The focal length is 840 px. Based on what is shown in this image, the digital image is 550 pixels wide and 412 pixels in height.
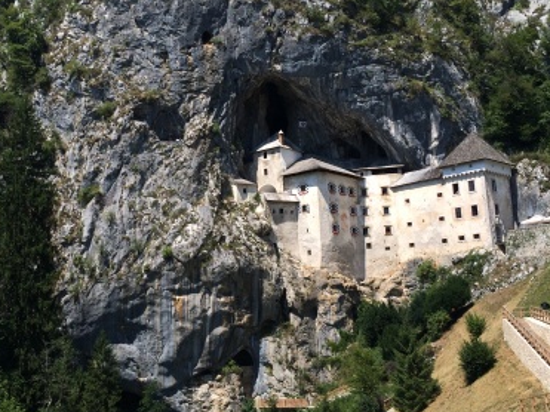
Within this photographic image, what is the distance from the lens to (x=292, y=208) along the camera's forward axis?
6187 centimetres

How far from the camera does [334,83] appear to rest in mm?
62699

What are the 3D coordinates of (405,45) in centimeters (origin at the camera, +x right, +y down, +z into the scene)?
(1011, -1248, 6505)

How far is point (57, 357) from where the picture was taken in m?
48.1

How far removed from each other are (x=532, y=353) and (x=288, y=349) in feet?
82.7

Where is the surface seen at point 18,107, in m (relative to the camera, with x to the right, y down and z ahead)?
(-18.06, -6.93, 58.25)

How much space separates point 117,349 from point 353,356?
15.2 m

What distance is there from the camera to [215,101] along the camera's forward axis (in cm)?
6073

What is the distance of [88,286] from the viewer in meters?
54.8

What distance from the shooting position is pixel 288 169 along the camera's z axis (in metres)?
63.4

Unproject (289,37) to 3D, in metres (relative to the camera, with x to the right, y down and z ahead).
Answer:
(1.10, -12.42, 61.56)

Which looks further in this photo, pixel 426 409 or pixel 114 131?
pixel 114 131

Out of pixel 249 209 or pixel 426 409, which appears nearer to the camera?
pixel 426 409

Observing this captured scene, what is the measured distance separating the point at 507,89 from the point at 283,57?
701 inches

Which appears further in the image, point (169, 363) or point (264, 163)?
point (264, 163)

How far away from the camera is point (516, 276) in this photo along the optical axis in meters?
52.5

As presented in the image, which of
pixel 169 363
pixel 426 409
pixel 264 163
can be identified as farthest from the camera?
pixel 264 163

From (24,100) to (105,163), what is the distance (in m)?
7.87

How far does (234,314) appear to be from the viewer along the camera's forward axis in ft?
185

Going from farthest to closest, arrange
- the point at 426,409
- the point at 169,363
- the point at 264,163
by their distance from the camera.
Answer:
the point at 264,163 → the point at 169,363 → the point at 426,409

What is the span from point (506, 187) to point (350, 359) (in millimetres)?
17087

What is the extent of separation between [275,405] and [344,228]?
15655mm

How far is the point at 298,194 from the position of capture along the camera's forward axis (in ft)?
204
